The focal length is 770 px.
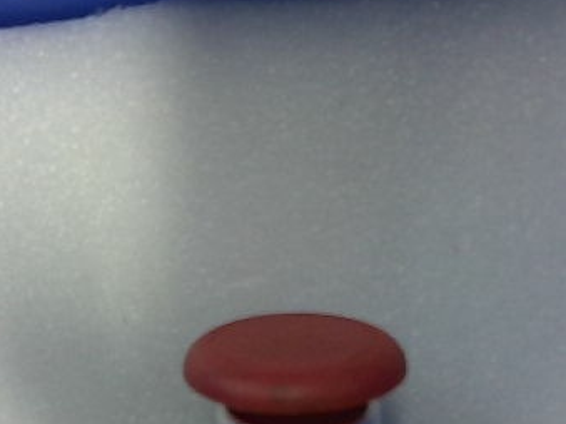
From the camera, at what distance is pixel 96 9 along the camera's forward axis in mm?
156

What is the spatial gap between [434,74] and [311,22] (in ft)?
0.089

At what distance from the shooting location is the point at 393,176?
161 millimetres

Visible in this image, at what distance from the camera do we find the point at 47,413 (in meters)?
0.164

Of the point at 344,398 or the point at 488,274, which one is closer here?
the point at 344,398

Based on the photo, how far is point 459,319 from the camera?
0.167 metres

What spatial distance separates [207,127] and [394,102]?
0.038m

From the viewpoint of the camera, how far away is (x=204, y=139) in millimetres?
158

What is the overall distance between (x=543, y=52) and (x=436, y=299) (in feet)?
0.179

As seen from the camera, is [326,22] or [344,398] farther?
[326,22]

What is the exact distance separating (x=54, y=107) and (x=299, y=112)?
5.0cm

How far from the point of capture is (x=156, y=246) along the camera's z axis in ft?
0.525

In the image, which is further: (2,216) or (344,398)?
(2,216)

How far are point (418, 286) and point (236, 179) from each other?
0.146 ft

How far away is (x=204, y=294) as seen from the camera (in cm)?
16.3

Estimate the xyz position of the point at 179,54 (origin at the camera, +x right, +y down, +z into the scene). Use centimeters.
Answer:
(-2.1, -3.2, 15.6)

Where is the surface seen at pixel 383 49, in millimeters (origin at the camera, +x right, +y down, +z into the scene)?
(20, -33, 159)

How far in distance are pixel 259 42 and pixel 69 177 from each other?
47 millimetres

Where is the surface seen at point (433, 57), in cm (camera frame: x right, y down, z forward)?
(3.0, -3.1, 15.9)

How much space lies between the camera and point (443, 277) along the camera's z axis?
0.165 m

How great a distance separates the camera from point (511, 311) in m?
0.167
